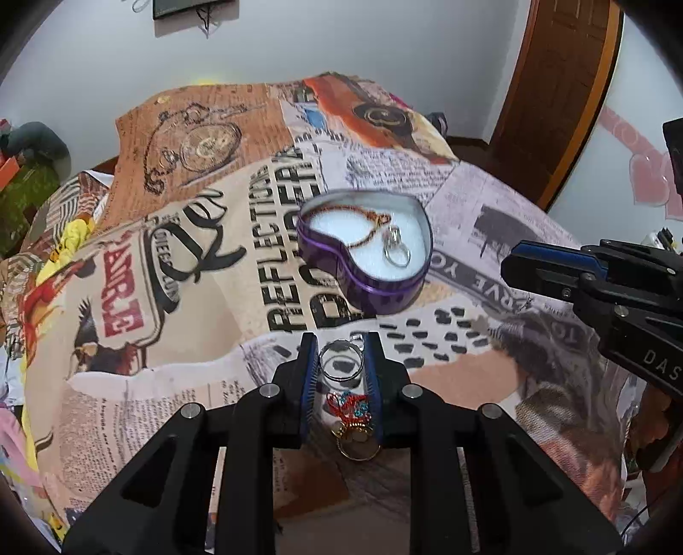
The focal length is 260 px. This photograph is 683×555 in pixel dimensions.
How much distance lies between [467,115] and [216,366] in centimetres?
220.4

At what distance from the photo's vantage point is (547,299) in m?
0.177

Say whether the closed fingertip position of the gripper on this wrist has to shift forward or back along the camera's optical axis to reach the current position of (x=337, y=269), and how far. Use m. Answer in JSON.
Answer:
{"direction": "forward", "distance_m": 0.045}

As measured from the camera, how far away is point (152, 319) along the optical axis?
168 mm

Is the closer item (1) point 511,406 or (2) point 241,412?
(2) point 241,412

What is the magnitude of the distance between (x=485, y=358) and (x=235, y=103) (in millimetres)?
623

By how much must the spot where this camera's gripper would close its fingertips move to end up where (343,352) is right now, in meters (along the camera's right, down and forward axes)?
(0.001, 0.010, 0.015)

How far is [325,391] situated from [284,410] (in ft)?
0.189

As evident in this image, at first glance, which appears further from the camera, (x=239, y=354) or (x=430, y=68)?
(x=430, y=68)

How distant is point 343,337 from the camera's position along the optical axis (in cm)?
15.3

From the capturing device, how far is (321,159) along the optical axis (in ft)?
0.901

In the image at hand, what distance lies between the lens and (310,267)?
0.189 metres

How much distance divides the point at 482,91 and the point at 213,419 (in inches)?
88.61

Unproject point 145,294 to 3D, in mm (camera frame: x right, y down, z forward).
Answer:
(-163, 16, 173)

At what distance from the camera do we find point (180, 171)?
390mm

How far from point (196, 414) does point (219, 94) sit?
715 millimetres

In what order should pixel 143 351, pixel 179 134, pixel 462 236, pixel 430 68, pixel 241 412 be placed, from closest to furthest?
pixel 241 412 < pixel 143 351 < pixel 462 236 < pixel 179 134 < pixel 430 68

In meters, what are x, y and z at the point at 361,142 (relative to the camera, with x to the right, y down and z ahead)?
(0.042, -0.283, 0.509)

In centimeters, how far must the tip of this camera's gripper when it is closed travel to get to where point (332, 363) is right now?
1.8

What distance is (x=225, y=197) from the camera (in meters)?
0.273

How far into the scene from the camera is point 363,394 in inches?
5.07

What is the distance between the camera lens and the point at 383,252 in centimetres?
17.6

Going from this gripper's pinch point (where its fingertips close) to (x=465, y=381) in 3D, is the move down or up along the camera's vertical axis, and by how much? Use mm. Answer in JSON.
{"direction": "down", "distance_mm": 26}

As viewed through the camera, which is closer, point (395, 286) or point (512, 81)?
point (395, 286)

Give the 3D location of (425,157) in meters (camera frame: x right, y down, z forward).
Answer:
(0.113, -0.159, 0.318)

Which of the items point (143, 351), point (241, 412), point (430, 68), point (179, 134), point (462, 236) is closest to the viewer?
point (241, 412)

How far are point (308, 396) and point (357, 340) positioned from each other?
72 mm
